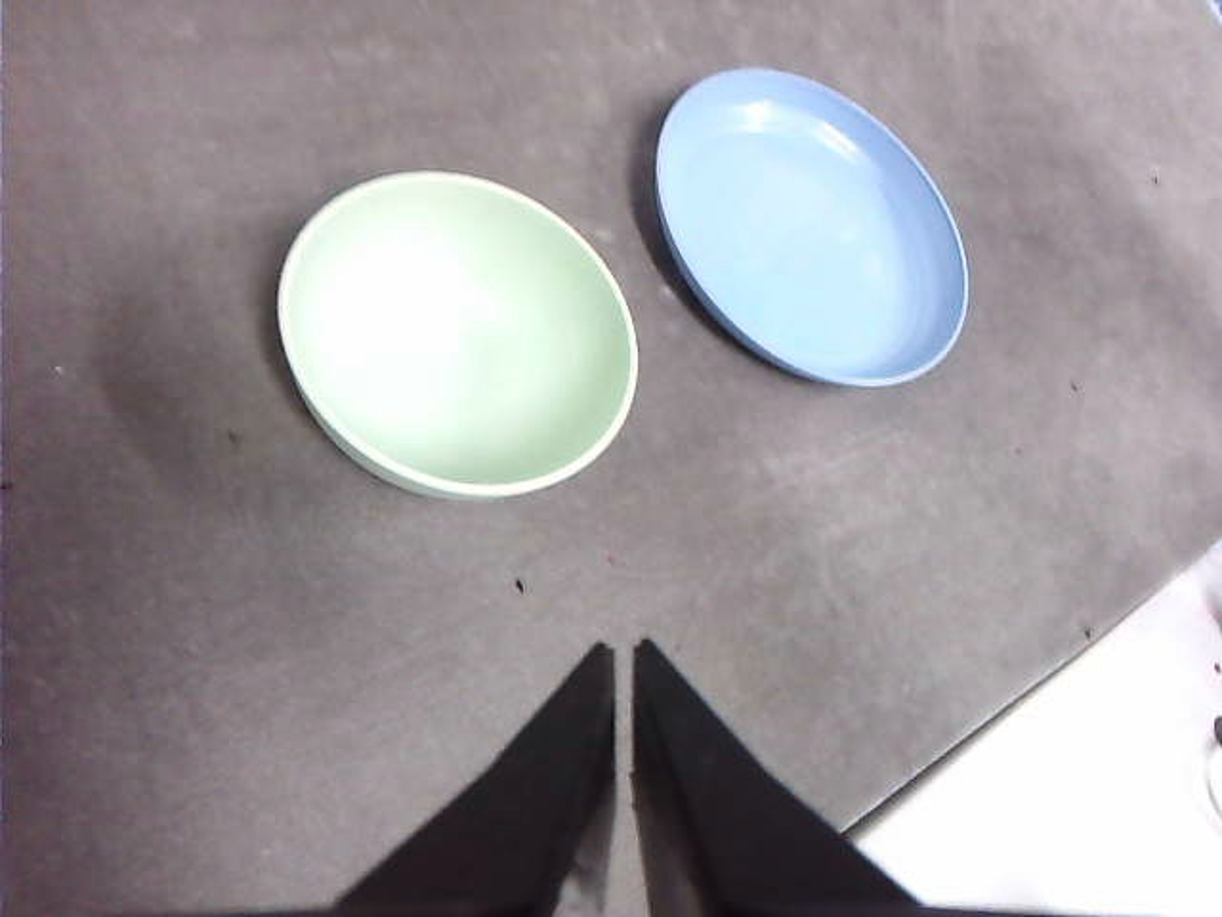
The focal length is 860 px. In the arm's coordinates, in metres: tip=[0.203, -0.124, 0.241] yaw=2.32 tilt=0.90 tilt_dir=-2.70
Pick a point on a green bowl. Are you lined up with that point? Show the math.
Green bowl: at (461, 331)
Spot straight below the gripper: (407, 820)
Gap right in the image ≈ -0.002 m
Gap up in the image ≈ 0.195 m
Image right, in the arm's axes = (cos(yaw), sin(yaw)) = (cos(2.32), sin(2.32)) = (-0.681, 0.732)
Image up, in the arm's axes = (-sin(yaw), cos(yaw)) = (-0.732, -0.681)
Move = gap right × image right + gap up × image up = -0.002 × (-0.681, 0.732) + 0.195 × (-0.732, -0.681) = (-0.141, -0.134) m
Target = tip + move = (0.203, -0.124) + (-0.141, -0.134) = (0.062, -0.258) m
Distance to move = √((-0.141)² + (-0.134)²) = 0.195 m
Lined up (within 0.02 m)? 0.195 ≥ 0.02, so no
